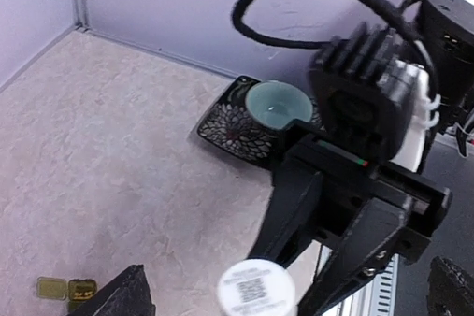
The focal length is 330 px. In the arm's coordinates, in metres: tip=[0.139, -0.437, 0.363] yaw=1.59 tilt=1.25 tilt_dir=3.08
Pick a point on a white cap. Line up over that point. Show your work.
White cap: at (256, 289)
Spot straight below the gripper: (285, 289)
Error right in the image ≈ -0.009 m
Error up in the image ≈ -0.001 m
Image right, in the arm's axes = (cos(yaw), sin(yaw)) = (cos(1.59), sin(1.59)) = (-0.019, 1.000)
Image up, in the arm's axes = (-sin(yaw), cos(yaw)) = (-1.000, -0.019)
Move = error right × image right + error up × image up = -0.009 × (-0.019, 1.000) + (-0.001) × (-1.000, -0.019) = (0.001, -0.009) m
Goal = tip + move = (0.139, -0.437) + (0.001, -0.009) = (0.140, -0.446) m
Length of the move = √(0.001² + (-0.009)²) = 0.009 m
Already lined up (within 0.02 m)? 0.009 < 0.02, so yes
